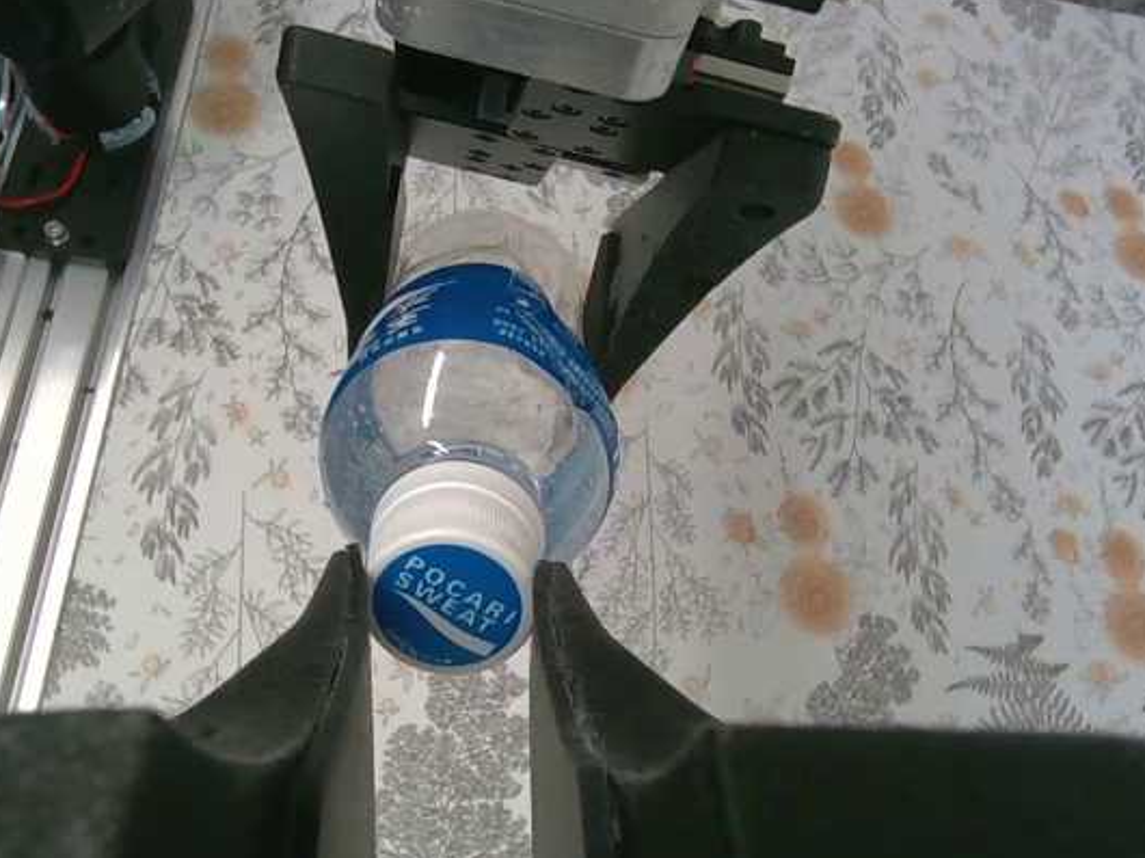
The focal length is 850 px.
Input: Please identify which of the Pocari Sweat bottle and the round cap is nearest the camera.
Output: the round cap
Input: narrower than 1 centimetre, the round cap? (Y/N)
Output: N
